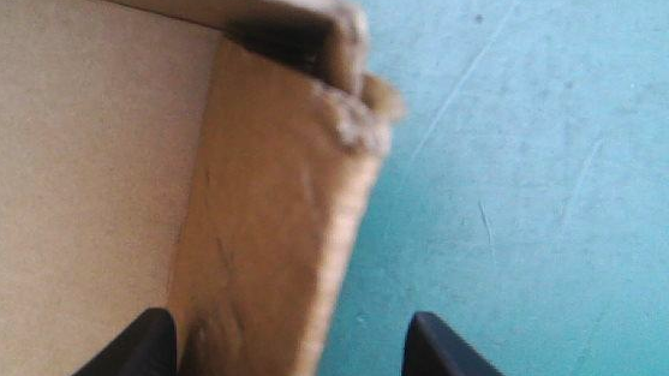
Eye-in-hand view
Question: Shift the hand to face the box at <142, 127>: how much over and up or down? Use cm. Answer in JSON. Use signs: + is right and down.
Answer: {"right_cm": -4.0, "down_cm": -3.4}

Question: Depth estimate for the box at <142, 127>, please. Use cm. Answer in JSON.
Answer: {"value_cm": 16.1}

